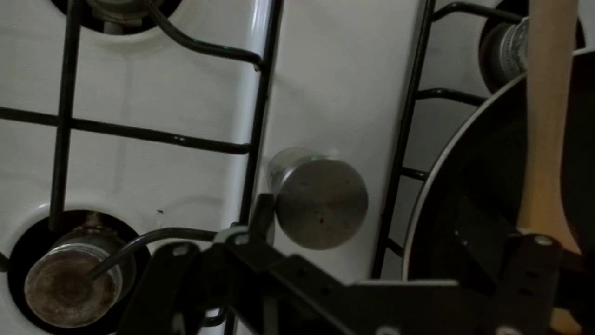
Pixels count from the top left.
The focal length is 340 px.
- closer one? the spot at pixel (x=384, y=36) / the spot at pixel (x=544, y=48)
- The spot at pixel (x=544, y=48).
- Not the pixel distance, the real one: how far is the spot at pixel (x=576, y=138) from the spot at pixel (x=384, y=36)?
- 5.7 inches.
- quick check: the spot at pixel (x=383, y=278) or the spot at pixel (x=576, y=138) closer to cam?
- The spot at pixel (x=576, y=138).
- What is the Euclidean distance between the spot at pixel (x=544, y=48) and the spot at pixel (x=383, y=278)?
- 7.3 inches.
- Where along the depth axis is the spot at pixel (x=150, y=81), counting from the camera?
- 9.8 inches.
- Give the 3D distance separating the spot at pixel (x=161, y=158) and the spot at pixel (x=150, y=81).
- 2.2 inches.
